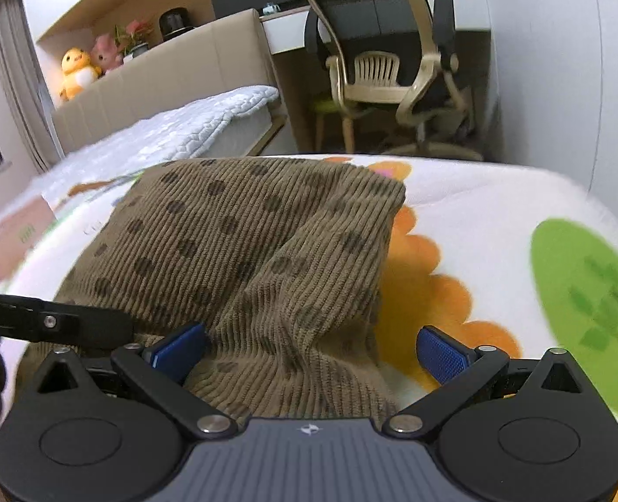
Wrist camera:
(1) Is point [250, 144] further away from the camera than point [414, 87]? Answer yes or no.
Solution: Yes
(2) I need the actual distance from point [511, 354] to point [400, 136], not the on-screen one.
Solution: 155.9 centimeters
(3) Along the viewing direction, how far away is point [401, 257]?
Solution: 18.9 centimeters
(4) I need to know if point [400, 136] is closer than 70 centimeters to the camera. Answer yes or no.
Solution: No
